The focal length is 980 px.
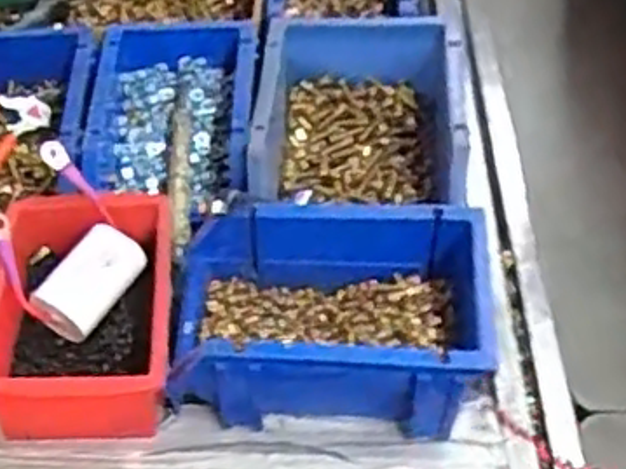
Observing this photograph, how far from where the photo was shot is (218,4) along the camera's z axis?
0.807 meters

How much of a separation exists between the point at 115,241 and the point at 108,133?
13.2 cm

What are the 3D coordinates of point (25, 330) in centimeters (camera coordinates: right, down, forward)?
(-16.2, 5.3, 53.8)

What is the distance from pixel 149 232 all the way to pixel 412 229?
15.2cm

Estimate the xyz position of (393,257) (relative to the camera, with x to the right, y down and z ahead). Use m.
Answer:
(0.042, 0.013, 0.544)

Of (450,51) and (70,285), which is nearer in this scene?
(70,285)

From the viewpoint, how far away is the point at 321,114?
66.7 centimetres

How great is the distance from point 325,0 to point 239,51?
131 millimetres

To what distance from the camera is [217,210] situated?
19.23 inches

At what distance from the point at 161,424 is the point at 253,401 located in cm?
5.1

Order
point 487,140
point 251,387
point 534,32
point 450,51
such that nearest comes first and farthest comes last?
1. point 251,387
2. point 450,51
3. point 487,140
4. point 534,32

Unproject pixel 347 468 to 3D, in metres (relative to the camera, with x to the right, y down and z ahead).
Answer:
(0.018, 0.119, 0.500)

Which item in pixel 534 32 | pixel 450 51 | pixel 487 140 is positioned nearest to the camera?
pixel 450 51

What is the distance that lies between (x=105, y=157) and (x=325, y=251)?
0.171 metres

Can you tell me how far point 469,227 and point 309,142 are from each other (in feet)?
0.537

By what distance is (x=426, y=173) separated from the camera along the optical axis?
2.044 feet

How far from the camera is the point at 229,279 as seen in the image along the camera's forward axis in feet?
1.811

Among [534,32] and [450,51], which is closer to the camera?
[450,51]

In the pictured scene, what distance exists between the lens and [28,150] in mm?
626

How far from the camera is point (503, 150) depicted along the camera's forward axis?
29.45 inches

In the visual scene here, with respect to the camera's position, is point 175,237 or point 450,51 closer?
point 175,237

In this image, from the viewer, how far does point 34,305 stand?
532 millimetres

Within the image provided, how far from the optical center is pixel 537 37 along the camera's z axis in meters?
0.883
